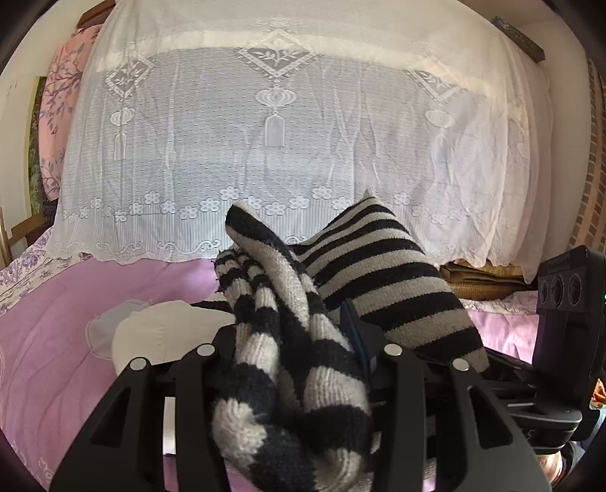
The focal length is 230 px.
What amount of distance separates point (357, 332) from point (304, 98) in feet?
1.87

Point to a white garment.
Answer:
[163,333]

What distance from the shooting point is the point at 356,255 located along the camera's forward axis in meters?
0.16

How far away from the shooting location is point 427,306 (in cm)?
11.9

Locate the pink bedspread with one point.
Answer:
[67, 340]

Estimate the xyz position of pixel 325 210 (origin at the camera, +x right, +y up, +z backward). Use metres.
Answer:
(0.067, 0.101, -0.601)

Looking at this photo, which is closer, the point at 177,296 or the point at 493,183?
the point at 177,296

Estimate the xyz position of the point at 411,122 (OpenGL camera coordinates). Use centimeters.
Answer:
(29.8, 34.0, -50.4)

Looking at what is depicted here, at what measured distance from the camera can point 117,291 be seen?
1.294 feet

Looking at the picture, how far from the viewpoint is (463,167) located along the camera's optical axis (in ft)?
1.69

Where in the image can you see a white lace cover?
(283,151)

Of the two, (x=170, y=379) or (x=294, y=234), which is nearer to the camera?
(x=170, y=379)

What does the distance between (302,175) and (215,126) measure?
25.8 centimetres

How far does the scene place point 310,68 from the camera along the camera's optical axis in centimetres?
46.0

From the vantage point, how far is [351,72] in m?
0.47

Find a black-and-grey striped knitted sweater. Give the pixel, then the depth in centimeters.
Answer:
[379, 265], 14.9 centimeters

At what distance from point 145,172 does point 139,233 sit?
0.547 ft

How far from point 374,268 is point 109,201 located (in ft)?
2.32

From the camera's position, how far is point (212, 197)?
55.3cm

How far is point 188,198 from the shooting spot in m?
0.54

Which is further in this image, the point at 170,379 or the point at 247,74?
the point at 247,74
